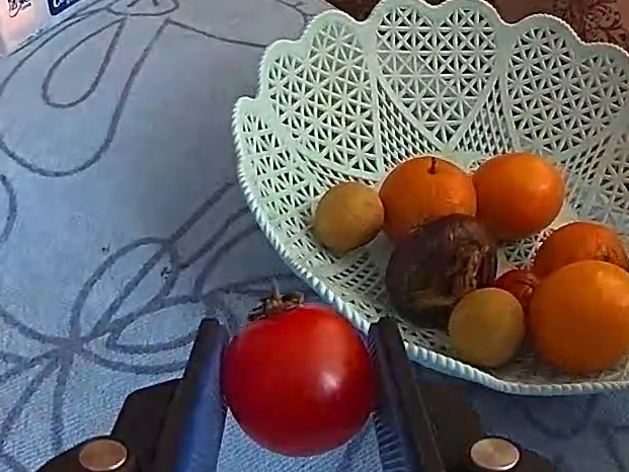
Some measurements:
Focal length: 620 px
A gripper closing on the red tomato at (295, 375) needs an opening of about 1.1 inches.
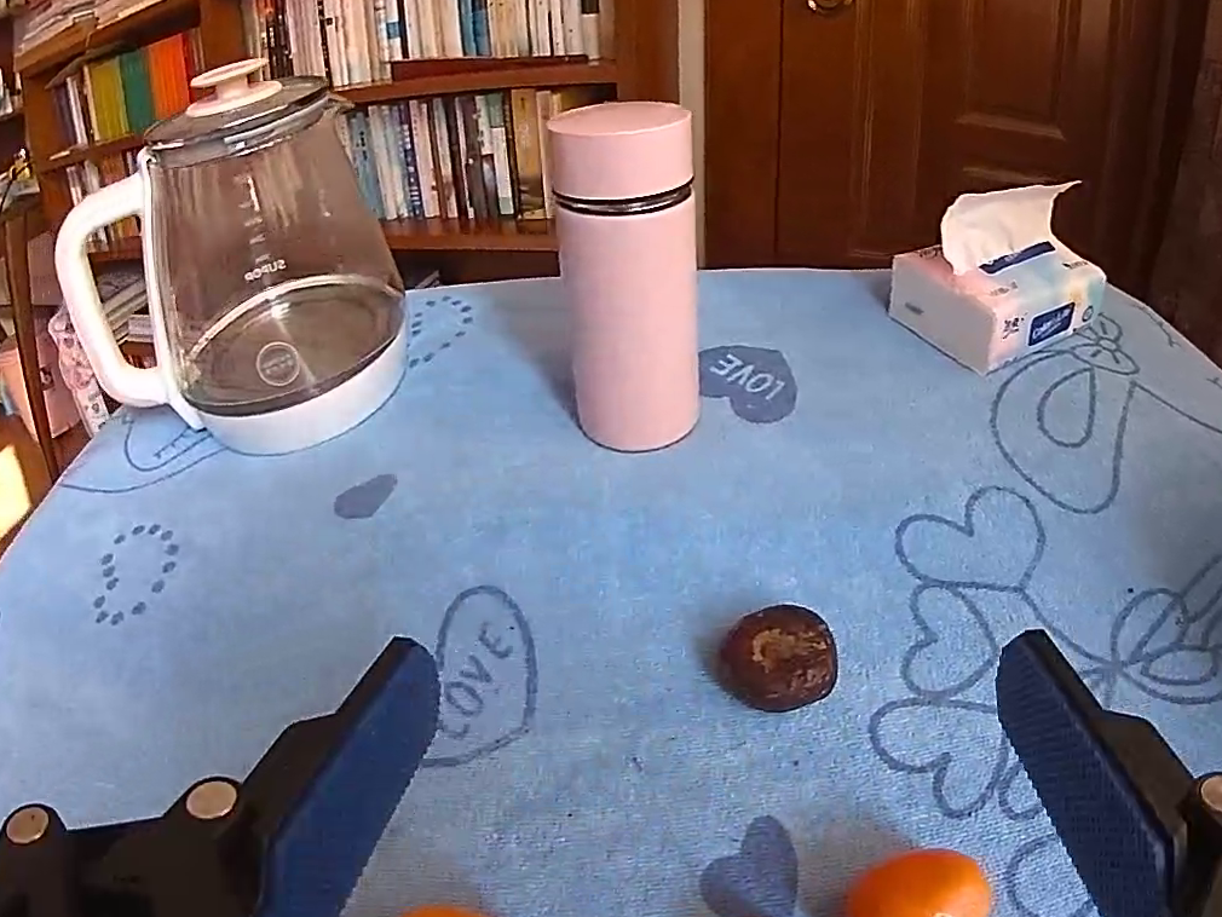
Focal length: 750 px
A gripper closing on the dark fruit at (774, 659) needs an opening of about 1.5 inches.
